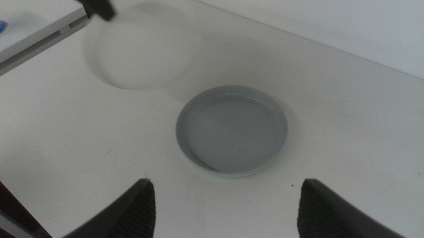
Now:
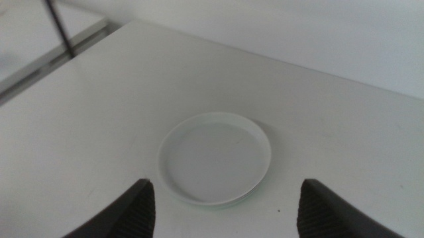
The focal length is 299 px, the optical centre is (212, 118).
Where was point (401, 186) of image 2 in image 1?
[417, 172]
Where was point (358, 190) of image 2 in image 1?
[374, 172]
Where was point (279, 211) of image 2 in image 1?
[292, 185]
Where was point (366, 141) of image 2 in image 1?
[385, 125]
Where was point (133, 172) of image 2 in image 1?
[150, 137]
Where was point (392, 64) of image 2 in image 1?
out of view
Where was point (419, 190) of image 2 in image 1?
out of view
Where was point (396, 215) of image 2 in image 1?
[410, 198]
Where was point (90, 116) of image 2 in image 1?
[109, 80]
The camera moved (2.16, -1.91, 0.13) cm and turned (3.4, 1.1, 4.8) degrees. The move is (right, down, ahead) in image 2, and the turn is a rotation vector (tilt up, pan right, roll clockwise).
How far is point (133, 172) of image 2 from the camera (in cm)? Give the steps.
Same point in image 1: (150, 137)
Lens distortion: small
With the camera's turn undone = (150, 137) rotated by (-3.4, -1.1, -4.8) degrees = (146, 160)
Parallax in x = 146 - 133 = 13 px
Pixels from centre = 146 - 212 = -66 px
Depth = (focal length × move right - pixels from centre × move ahead) / parallax = (299 × 2.16 - (-66) × 0.13) / 13 = (645.84 - (-8.58)) / 13 = 654.42 / 13 = 50.3 cm
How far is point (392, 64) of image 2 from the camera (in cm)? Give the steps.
Same point in image 1: out of view, so can't triangulate
Depth ≈ 56.2 cm
